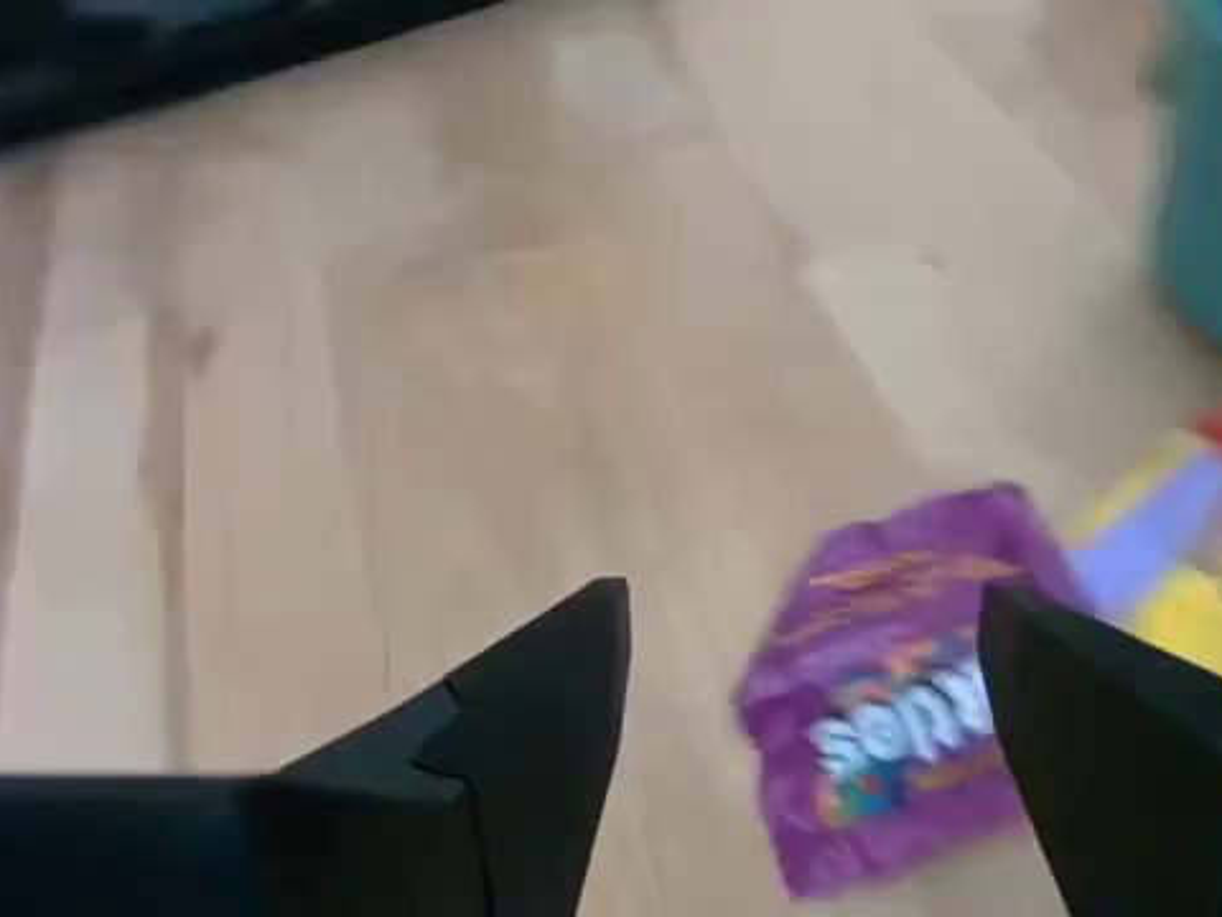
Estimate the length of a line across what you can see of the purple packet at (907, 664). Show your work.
Real size ≈ 7.1 cm
Endpoints: (860, 523), (966, 842)
Size in pixels = √((966 - 860)² + (842 - 523)²) = 336 px
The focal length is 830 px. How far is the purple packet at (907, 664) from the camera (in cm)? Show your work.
Distance from the camera = focal length · real size / size in pixels = 830 · 7.1 / 336 = 17.5 cm
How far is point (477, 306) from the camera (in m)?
0.259
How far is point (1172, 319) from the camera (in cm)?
22.5
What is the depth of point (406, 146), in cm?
31.0
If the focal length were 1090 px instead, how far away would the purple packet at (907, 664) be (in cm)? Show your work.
Distance from the camera = focal length · real size / size in pixels = 1090 · 7.1 / 336 = 23.0 cm
